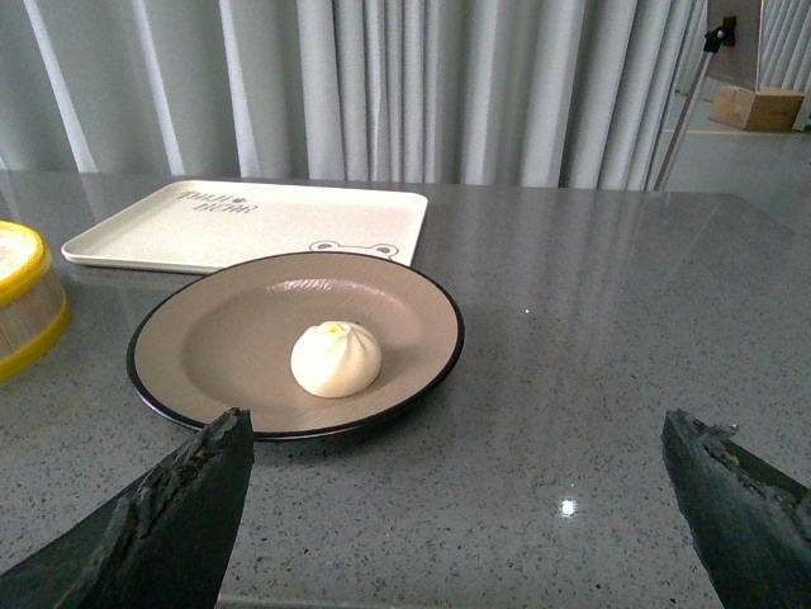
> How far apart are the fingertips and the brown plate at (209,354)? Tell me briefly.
Roughly 30 centimetres.
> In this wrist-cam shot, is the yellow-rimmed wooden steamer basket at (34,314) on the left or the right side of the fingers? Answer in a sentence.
It's left for the yellow-rimmed wooden steamer basket at (34,314).
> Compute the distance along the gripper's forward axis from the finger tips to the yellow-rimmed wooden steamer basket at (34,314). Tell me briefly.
25 centimetres in the pointing direction.
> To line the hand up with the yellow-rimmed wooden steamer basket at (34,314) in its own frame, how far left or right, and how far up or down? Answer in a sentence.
Aligning the claw with the yellow-rimmed wooden steamer basket at (34,314) in the gripper's frame takes 29 centimetres to the left and 12 centimetres down.
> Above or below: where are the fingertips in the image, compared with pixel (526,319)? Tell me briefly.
In the image, the fingertips are below pixel (526,319).
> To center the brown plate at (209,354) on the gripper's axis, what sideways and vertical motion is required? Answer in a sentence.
Aligning the claw with the brown plate at (209,354) in the tool frame takes 15 centimetres to the left and 14 centimetres down.
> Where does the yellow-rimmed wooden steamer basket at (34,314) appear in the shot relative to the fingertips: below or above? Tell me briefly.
In the shot, the yellow-rimmed wooden steamer basket at (34,314) is above the fingertips.
